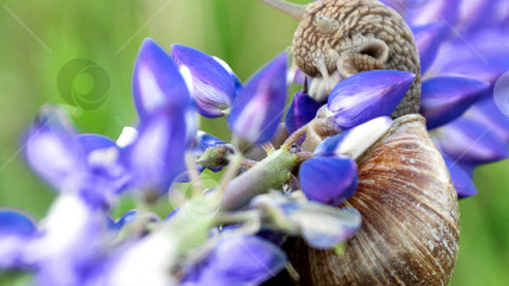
which nearer the lupine flower at pixel <208, 80> vs the purple flower at pixel <472, 42>: The lupine flower
breadth of the lupine flower at pixel <208, 80>: 7 mm
measured distance the lupine flower at pixel <208, 80> to the purple flower at pixel <472, 42>: 67 mm
